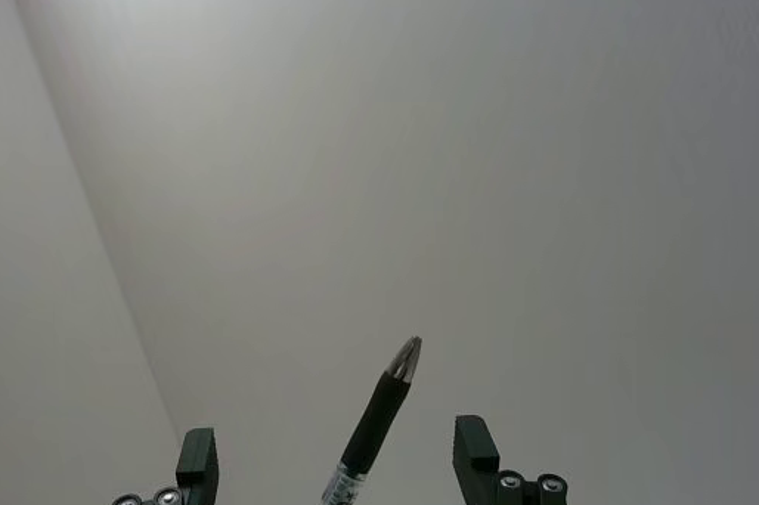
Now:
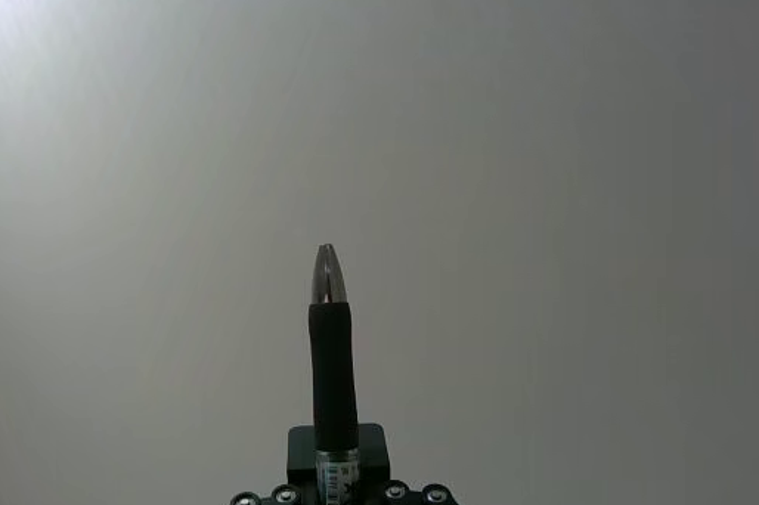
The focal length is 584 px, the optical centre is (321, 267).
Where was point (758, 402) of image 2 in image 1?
out of view
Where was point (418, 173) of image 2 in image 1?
out of view
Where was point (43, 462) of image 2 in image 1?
[184, 311]
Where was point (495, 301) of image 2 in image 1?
[686, 134]
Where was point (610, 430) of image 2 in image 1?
out of view
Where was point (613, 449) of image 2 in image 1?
out of view
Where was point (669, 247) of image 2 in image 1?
out of view
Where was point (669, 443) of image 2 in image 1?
out of view
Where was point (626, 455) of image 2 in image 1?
out of view
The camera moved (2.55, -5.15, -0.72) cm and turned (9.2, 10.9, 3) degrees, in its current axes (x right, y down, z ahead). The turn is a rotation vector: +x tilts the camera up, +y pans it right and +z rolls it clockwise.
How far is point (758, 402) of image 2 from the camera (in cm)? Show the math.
Match in image 1: out of view, so can't triangulate
Depth by eye ≈ 31.8 cm
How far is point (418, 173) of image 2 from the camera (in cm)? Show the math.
Match in image 1: out of view, so can't triangulate
Depth by eye ≈ 39.0 cm
